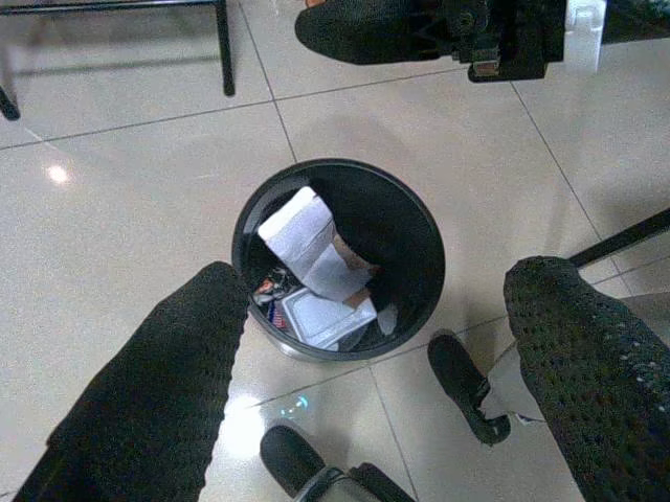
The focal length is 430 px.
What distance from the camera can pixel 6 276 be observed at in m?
0.642

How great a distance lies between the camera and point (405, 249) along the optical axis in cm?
59.1

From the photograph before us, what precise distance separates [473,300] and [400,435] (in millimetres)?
265

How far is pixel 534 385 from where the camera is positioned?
0.085m

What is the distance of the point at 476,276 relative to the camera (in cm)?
77.6

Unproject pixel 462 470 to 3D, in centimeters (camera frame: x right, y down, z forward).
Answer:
(19.1, 33.9, 65.3)

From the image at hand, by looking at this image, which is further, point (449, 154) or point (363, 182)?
point (449, 154)

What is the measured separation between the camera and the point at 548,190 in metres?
0.872

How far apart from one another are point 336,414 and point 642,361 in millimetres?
643

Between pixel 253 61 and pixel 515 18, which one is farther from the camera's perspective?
pixel 253 61

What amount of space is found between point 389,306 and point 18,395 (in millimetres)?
544

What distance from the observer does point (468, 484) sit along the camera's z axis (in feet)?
2.124

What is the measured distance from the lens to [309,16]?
0.207 metres

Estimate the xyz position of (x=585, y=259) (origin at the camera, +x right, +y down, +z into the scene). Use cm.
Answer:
(41.4, 1.4, 70.7)

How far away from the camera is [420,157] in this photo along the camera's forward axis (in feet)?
2.782

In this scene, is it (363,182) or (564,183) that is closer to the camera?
(363,182)

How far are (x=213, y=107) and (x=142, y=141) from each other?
0.474 ft
